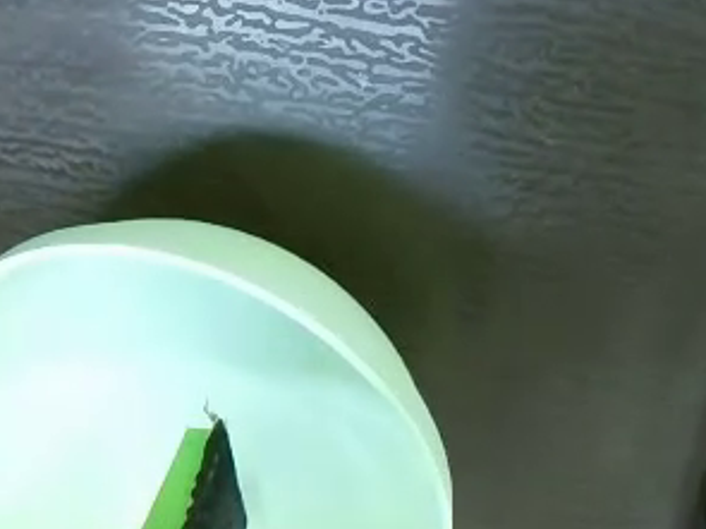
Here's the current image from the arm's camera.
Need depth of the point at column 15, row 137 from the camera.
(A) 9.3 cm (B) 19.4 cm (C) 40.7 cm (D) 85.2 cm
B
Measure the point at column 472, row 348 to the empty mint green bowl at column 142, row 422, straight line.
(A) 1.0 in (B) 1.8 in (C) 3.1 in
C
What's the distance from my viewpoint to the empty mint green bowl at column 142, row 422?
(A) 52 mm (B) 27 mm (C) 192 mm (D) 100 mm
C
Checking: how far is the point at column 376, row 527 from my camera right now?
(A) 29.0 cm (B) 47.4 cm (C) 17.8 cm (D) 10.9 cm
C
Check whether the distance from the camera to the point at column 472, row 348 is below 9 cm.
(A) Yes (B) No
B
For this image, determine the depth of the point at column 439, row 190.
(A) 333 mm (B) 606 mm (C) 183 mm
C
